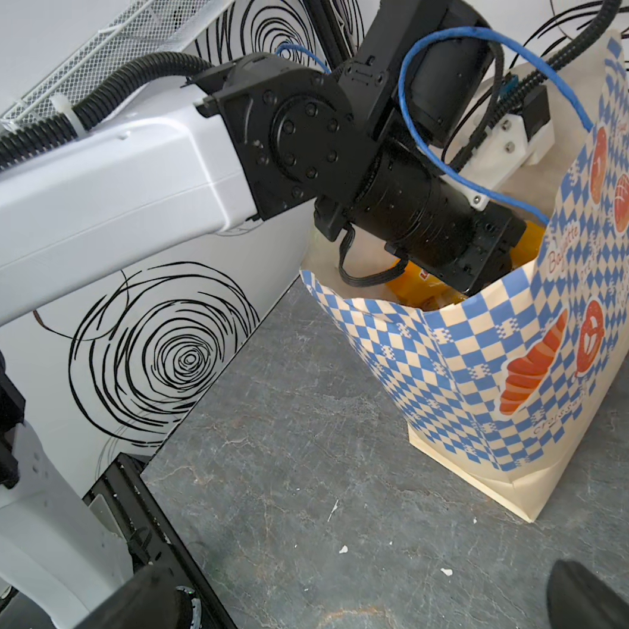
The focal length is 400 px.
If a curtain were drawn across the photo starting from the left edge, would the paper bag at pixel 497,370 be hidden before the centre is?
No.
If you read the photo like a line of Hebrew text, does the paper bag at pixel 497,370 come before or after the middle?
Before.
